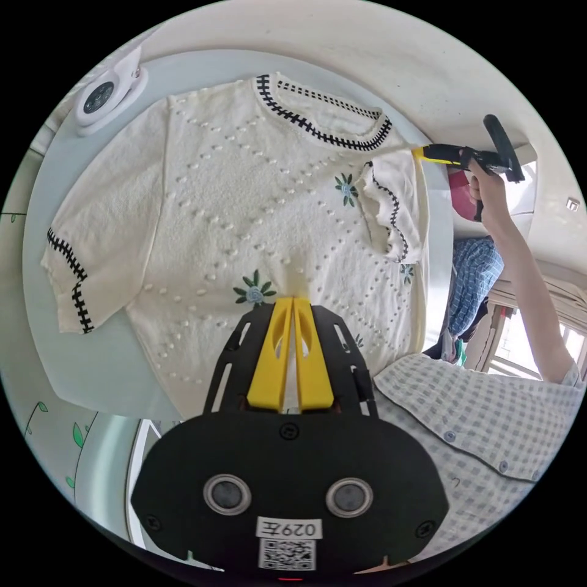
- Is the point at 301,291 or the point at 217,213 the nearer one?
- The point at 217,213.
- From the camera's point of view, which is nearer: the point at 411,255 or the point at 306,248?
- The point at 306,248.
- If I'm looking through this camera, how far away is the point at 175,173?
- 11.1 cm.
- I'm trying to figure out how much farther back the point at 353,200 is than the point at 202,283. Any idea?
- 4.5 cm.
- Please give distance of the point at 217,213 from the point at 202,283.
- 6.7 cm.
